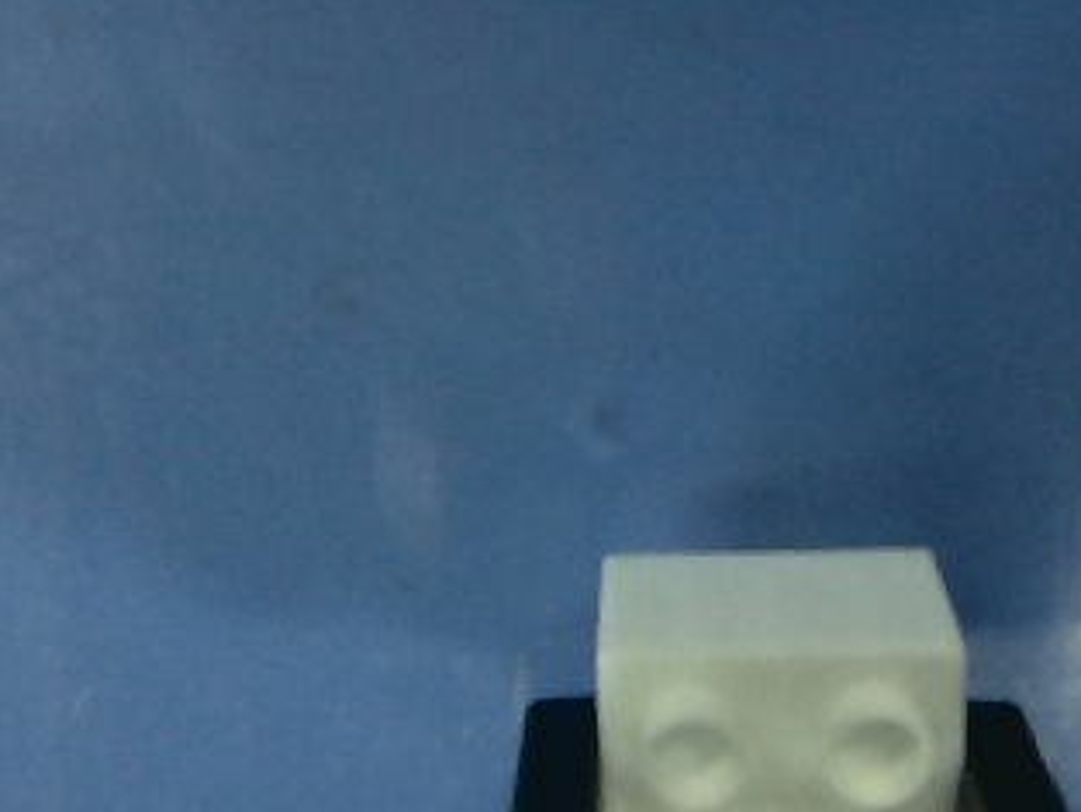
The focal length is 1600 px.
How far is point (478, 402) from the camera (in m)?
0.164
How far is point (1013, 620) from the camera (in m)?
0.166
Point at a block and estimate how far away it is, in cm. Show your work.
Location: (775, 689)
Edge pixels: (602, 760), (961, 760)
Span in pixels = 961 - 602 = 359 px
Physical span: about 3.1 cm
Depth = focal length * physical span / span in pixels = 1600 * 3.1 / 359 = 13.8 cm
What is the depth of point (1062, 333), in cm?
16.1
